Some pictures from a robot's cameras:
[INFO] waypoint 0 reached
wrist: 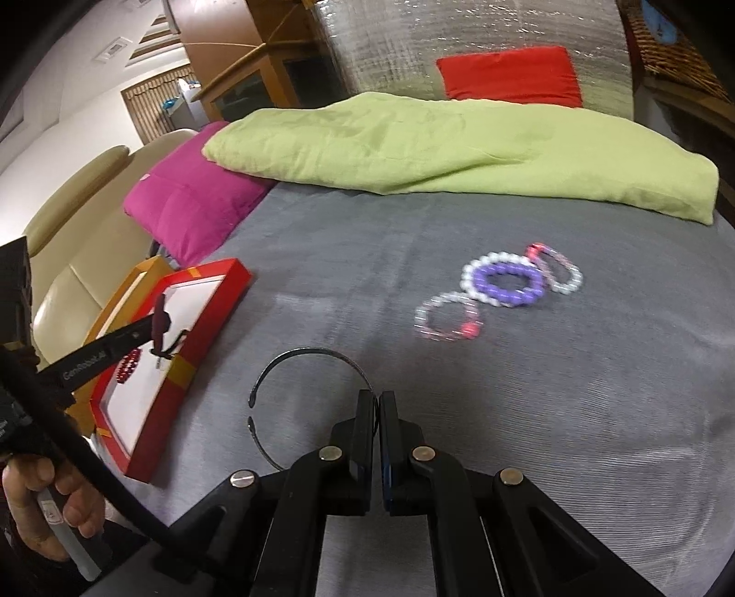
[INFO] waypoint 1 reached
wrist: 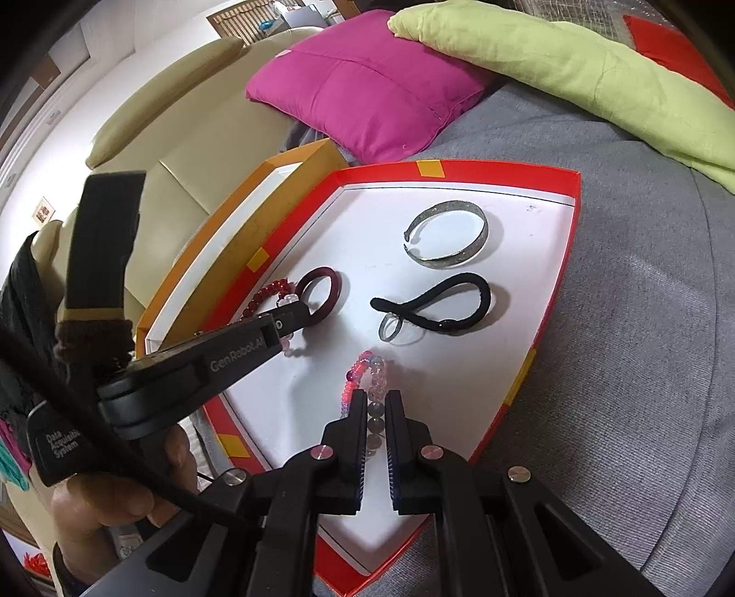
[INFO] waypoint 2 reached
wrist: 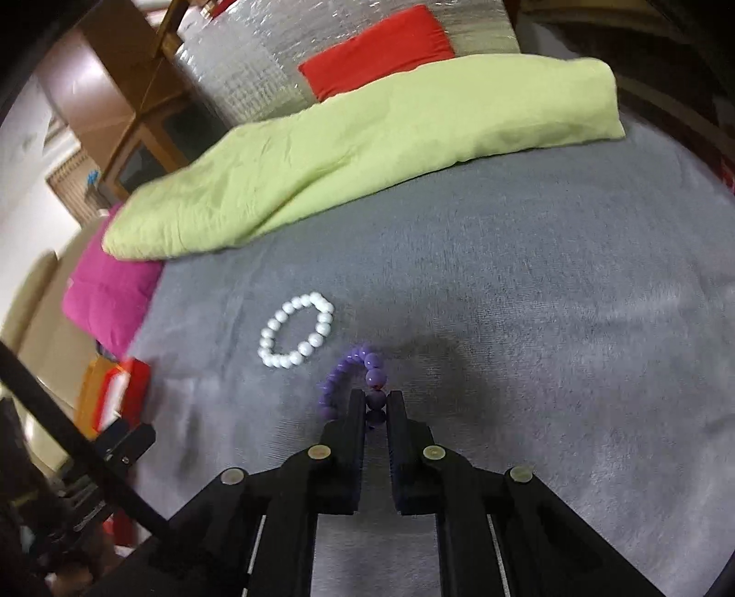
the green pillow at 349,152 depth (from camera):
28.0 cm
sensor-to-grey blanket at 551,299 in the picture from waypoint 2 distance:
14.2 cm
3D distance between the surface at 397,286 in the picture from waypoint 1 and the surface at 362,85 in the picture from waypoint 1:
30.2 cm
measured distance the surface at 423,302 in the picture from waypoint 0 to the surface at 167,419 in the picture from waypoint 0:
26.0 cm
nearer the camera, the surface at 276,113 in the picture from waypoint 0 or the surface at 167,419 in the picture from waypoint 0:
The surface at 167,419 in the picture from waypoint 0
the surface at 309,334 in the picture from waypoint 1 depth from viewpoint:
20.4 cm
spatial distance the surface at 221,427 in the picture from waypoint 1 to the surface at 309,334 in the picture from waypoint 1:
9.8 cm
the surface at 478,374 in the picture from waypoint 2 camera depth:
13.9 cm
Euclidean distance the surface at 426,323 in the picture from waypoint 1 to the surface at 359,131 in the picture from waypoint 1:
27.7 cm
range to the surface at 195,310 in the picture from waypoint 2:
33.0 cm
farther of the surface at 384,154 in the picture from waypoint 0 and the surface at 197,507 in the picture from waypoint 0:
The surface at 384,154 in the picture from waypoint 0
